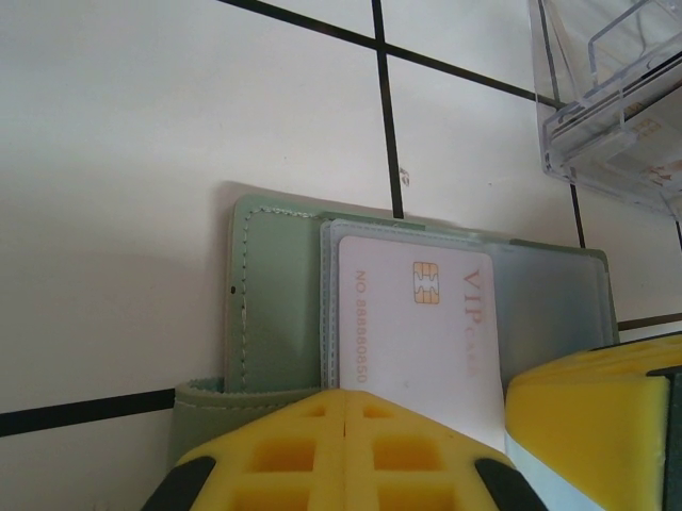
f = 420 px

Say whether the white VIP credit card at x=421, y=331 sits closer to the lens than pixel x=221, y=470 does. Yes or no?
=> No.
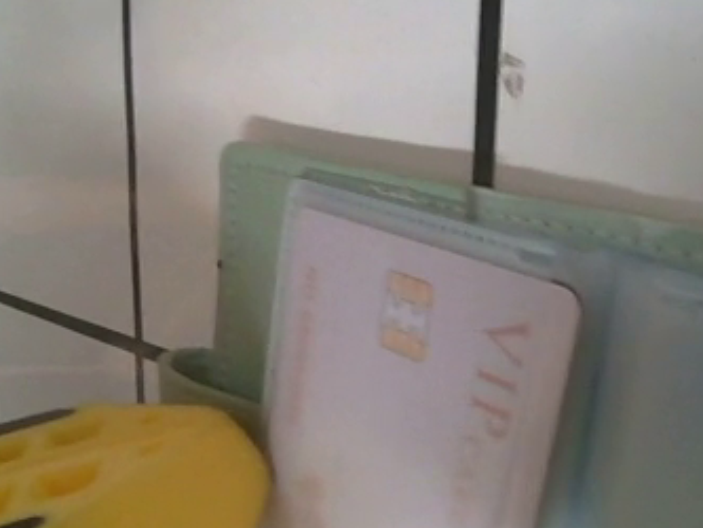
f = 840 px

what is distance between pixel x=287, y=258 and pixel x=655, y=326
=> 60 millimeters.
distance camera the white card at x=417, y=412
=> 116 millimeters.
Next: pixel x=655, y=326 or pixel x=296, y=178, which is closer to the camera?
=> Pixel x=655, y=326.
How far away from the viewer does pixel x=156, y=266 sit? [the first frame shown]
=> 91 millimeters.
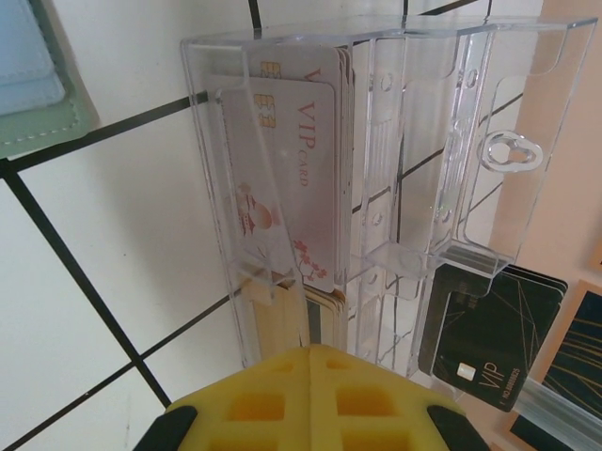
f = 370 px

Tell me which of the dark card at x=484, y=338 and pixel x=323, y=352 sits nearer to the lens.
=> Pixel x=323, y=352.
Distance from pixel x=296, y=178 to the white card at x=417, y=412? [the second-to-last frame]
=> 49 millimeters.
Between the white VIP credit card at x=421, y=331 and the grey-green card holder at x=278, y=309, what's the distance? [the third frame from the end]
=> 39 millimeters.
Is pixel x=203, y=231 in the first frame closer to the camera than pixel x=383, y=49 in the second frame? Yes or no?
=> Yes.
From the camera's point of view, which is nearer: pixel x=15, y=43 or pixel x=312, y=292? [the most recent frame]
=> Pixel x=15, y=43.
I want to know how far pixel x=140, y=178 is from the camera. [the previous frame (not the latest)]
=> 187 millimeters.
